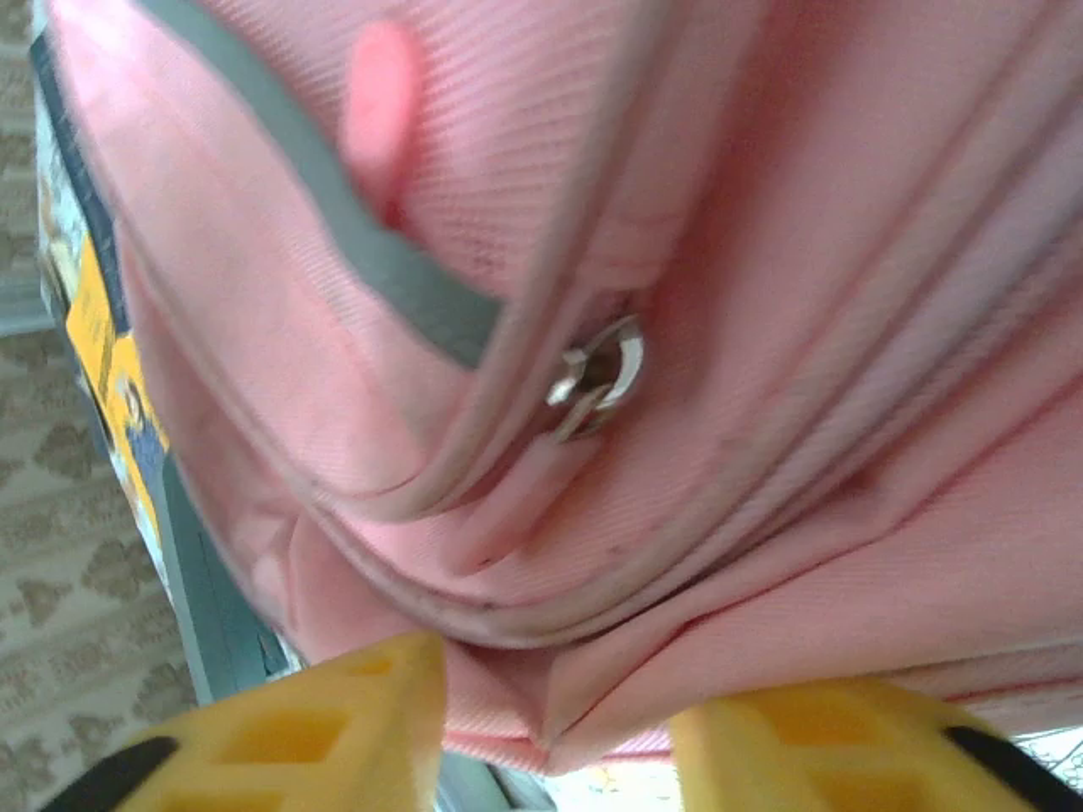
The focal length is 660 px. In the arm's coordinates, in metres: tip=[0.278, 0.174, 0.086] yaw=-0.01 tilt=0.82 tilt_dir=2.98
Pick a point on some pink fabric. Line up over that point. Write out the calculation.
Pink fabric: pixel (830, 202)
Spot straight below the gripper: (554, 657)
Error right in the picture ≈ 0.027 m
Error up in the picture ≈ 0.061 m
Picture right, in the arm's axes = (cos(yaw), sin(yaw)) = (cos(-0.01), sin(-0.01)) = (1.000, -0.010)
Picture up, in the arm's axes = (-sin(yaw), cos(yaw)) = (0.010, 1.000)
Move = error right * picture right + error up * picture up = 0.027 * (1.000, -0.010) + 0.061 * (0.010, 1.000) = (0.028, 0.061) m
New position = tip + move = (0.278, 0.174) + (0.028, 0.061) = (0.306, 0.235) m
Distance to move = sqrt(0.028^2 + 0.061^2) = 0.067 m
Lined up already (within 0.02 m)? 0.067 >= 0.02, so no
